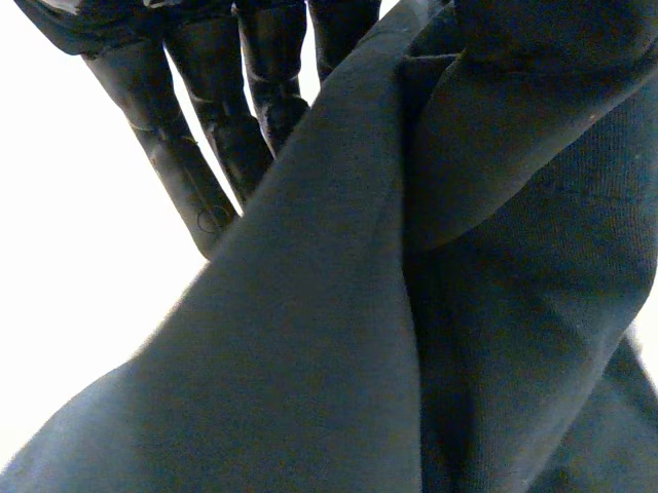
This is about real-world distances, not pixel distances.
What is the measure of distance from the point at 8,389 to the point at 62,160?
1.139 ft

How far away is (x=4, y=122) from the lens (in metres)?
0.61

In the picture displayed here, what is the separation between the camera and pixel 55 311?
0.56 metres

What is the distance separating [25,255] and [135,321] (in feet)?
0.61

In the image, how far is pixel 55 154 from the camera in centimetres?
64.1

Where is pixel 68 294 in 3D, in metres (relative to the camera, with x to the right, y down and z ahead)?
(-0.372, 0.063, 0.568)

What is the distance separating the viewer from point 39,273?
570 millimetres

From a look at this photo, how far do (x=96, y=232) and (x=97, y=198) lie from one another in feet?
0.19

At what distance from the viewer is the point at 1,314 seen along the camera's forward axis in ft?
1.77

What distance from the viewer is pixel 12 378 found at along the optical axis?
51.5 centimetres

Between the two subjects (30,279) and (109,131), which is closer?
(30,279)

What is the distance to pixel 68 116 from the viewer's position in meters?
0.64

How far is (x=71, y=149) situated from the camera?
0.64 m

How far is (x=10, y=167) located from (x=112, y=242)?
7.88 inches

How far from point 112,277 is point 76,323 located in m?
0.08

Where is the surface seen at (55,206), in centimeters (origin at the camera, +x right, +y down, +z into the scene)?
(-42.0, -6.6, 61.1)

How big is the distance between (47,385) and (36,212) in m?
0.26

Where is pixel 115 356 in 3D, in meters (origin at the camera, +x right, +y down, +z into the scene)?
(-0.295, 0.148, 0.552)

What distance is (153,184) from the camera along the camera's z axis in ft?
2.16
